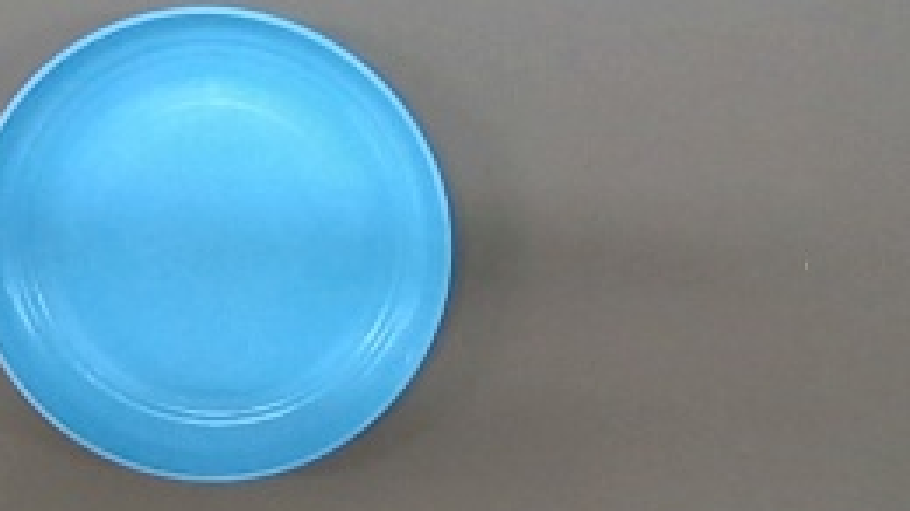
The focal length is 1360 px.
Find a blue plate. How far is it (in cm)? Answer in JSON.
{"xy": [208, 232], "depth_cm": 57.2}
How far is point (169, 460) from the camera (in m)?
0.57
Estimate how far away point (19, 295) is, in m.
0.57
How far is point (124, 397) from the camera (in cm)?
57.8
